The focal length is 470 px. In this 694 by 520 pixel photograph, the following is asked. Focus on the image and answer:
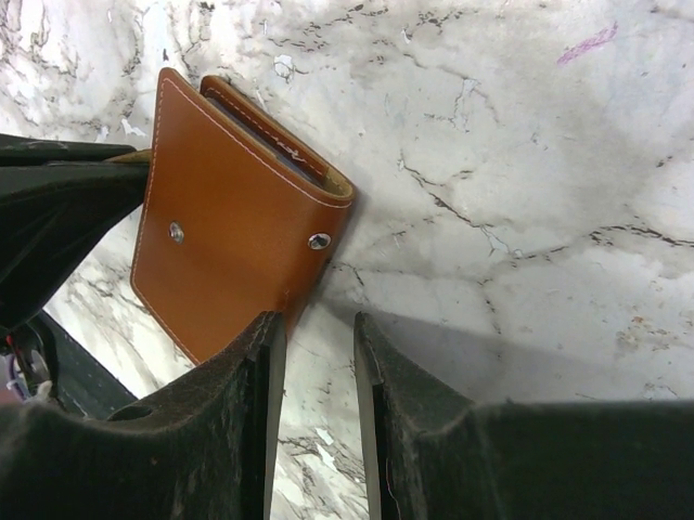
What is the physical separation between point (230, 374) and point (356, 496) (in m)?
0.12

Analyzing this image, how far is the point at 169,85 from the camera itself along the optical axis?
15.3 centimetres

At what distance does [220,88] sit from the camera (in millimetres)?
156

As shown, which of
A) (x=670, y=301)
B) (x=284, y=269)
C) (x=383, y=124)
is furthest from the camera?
(x=284, y=269)

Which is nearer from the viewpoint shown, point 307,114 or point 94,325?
point 307,114

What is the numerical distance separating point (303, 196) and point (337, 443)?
0.332 feet

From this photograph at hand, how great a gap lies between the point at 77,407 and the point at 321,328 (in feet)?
1.02

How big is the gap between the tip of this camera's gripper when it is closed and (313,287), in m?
0.02

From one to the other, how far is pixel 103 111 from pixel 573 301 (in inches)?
8.25

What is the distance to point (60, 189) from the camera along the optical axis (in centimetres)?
15.6

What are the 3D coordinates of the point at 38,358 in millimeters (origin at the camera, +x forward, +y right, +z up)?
(378, -255, -81)

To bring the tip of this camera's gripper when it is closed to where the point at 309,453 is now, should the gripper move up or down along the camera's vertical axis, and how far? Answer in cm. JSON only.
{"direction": "down", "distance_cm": 6.1}

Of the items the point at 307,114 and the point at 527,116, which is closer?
the point at 527,116

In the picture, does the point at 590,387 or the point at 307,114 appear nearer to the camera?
the point at 590,387

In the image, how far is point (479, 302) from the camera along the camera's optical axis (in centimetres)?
12.5

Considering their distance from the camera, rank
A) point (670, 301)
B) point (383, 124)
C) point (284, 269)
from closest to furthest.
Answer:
point (670, 301), point (383, 124), point (284, 269)

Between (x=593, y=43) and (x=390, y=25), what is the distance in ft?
0.15

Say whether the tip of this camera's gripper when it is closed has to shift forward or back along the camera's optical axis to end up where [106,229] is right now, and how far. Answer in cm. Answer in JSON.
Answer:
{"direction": "forward", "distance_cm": 3.7}

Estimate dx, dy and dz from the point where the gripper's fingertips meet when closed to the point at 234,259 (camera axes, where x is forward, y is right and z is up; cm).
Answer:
(1.0, -2.9, 2.0)

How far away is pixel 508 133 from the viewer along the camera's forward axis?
0.352 ft

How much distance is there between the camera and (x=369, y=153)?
132 millimetres

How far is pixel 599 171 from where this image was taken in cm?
9.9

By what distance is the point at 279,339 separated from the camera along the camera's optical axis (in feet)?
0.44

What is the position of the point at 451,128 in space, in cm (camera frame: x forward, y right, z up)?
(11.5, 2.5, 3.2)

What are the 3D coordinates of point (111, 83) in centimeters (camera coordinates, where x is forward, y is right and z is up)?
(20.2, -10.3, 7.7)

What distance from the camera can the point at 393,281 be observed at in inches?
5.52
